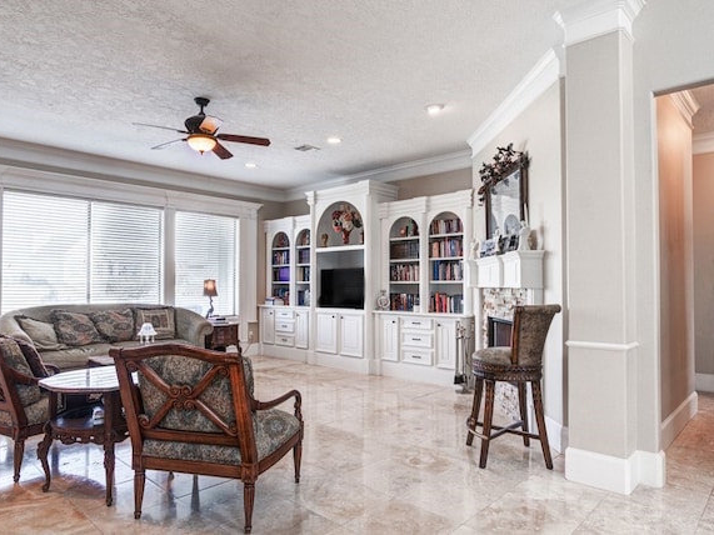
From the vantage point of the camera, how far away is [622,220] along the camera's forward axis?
9.32 feet

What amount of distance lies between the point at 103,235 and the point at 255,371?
282 cm

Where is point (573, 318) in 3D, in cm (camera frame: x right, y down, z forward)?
(133, 31, 298)

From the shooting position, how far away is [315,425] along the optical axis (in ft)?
13.7

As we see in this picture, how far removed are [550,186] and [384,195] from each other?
11.2 feet

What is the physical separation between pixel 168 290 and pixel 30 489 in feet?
14.5

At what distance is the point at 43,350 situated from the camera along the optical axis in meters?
5.11

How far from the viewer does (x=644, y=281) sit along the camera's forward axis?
9.67 ft

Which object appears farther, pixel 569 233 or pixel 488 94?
pixel 488 94

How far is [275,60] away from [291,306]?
15.7 feet

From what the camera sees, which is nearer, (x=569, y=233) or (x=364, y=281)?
(x=569, y=233)

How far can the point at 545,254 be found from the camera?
369 cm

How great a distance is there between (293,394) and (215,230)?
551 cm

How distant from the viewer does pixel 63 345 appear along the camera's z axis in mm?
5334

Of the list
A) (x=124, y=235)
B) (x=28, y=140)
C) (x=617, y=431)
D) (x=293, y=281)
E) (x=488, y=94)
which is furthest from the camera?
(x=293, y=281)

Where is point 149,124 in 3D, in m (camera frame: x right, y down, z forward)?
(-2.20, -1.52, 5.00)

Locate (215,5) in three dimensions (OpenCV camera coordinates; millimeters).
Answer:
(-850, -1574, 2845)

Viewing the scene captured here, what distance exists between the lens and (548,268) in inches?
144

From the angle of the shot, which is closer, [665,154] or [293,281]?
[665,154]

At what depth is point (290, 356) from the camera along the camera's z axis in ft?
25.6

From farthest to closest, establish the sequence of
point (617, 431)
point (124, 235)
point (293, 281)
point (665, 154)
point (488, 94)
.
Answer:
point (293, 281) → point (124, 235) → point (488, 94) → point (665, 154) → point (617, 431)

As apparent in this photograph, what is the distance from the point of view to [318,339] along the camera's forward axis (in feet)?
24.2

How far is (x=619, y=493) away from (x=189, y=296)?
6.23 metres
